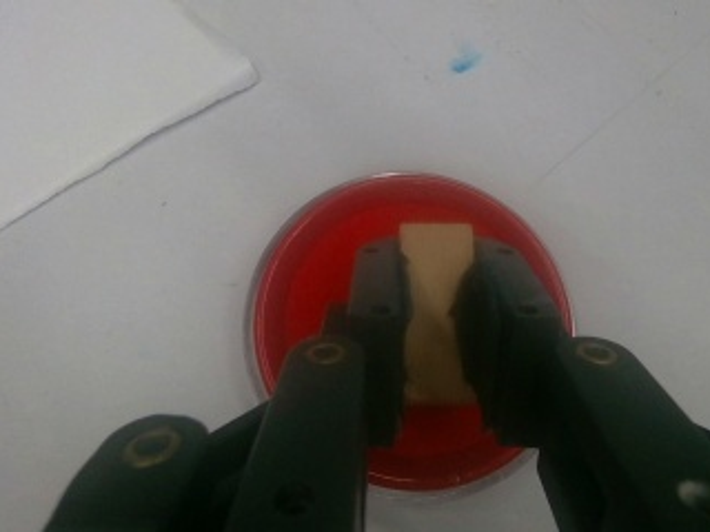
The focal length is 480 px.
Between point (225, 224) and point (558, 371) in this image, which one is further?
point (225, 224)

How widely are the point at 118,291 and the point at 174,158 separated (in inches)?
1.59

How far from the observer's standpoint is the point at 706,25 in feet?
0.549

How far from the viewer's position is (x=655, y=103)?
155mm

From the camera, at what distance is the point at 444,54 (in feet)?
0.516

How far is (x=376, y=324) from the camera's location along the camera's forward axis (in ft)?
0.244

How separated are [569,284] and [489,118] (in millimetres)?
58

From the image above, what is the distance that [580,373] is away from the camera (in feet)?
0.210

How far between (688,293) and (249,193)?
130mm

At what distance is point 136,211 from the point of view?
5.33 inches

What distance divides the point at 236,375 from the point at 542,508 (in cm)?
8.2

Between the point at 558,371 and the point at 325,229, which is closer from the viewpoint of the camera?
the point at 558,371

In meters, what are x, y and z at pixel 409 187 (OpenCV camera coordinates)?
(0.014, -0.020, 0.124)

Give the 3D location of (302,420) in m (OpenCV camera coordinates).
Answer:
(-0.006, 0.019, 0.060)

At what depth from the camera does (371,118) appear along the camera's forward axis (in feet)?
0.486

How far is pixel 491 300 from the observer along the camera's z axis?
8.0 cm

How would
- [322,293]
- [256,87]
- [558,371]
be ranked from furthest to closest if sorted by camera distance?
[256,87] > [322,293] > [558,371]

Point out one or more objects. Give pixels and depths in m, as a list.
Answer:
- tan wooden stamp block [435, 300]: 0.092 m
